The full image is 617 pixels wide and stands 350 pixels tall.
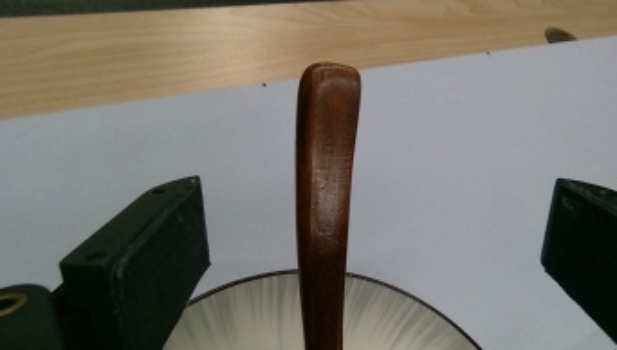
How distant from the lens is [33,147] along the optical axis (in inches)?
7.92

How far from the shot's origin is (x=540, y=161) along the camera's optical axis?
0.885ft

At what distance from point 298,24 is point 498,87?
16.8 centimetres

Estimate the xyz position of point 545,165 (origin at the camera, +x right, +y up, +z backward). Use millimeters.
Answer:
(170, 7, -269)

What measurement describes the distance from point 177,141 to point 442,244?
0.158m

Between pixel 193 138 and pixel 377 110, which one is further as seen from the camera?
pixel 377 110

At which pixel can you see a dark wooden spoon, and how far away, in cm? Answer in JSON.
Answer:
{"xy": [327, 208], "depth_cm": 9.6}

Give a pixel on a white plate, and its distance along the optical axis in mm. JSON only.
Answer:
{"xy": [224, 343], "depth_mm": 149}

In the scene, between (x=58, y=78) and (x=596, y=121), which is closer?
(x=58, y=78)

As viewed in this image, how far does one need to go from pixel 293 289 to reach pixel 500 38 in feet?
1.150

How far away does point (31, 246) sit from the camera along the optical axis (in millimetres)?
177

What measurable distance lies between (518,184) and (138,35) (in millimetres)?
279

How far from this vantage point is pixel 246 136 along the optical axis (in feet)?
0.750

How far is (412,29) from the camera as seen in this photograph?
354mm

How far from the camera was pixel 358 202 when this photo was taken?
0.222m

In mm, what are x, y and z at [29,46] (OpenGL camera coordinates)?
(-173, 80, -259)

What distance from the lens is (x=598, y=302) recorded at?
0.075 metres

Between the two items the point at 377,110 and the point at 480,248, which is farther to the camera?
the point at 377,110

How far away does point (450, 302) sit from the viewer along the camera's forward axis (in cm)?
20.0
